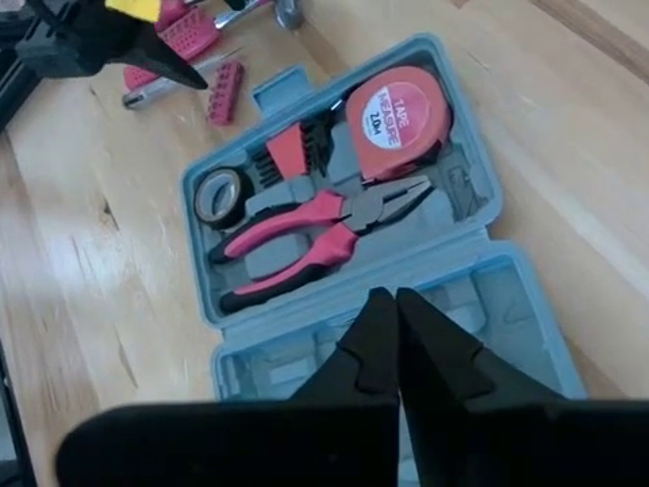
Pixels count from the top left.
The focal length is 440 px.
Q1. How far away does the red tape measure at 394,111 sit from the point where this was shot in millimetres?
A1. 249

Q2. Compared with the surface at 45,286, is the surface at 523,314 closer to the camera?
A2. yep

Q3. The surface at 517,294 — depth in millimetres?
A3. 211

Q4. Is the surface at 116,95 farther from the camera than the surface at 396,237?
A4. yep

Q5. What's the z-distance of the surface at 212,299 from the camera in millimetres?
A5. 304

